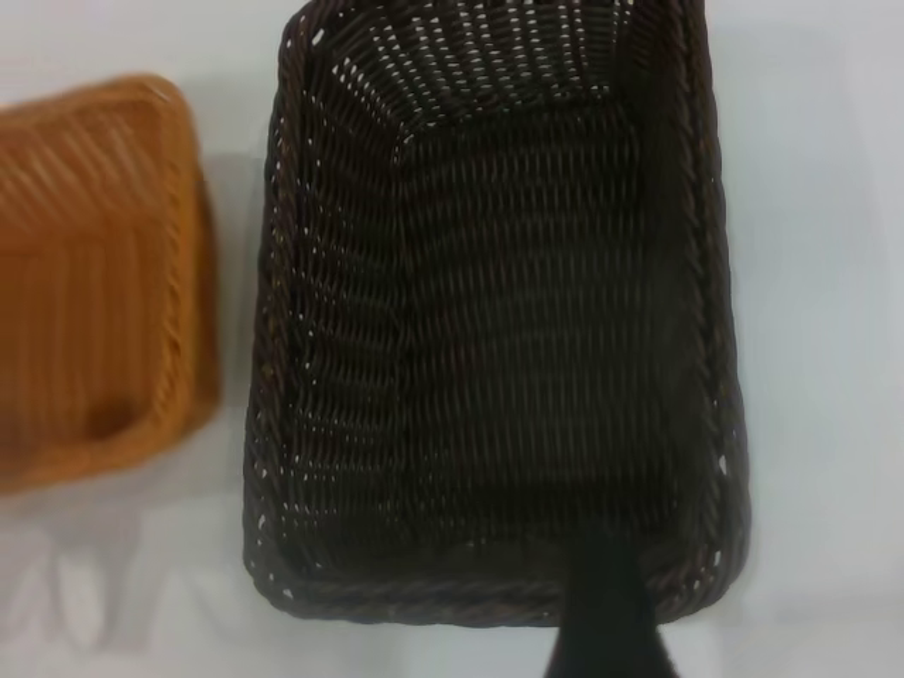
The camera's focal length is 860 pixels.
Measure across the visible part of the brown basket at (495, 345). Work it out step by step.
True span ≈ 18.9 cm
Edge pixels: (257, 312), (729, 312)
Apparent span = 729 − 257 = 472 px
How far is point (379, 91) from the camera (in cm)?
44.3
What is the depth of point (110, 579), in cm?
44.6
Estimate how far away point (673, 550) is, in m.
0.30
